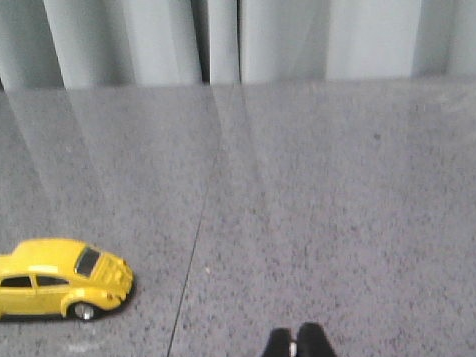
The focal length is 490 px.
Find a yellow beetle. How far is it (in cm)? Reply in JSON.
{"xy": [67, 277], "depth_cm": 30.2}
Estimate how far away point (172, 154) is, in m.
0.504
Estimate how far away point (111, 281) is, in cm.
31.6
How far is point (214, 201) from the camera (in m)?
0.427
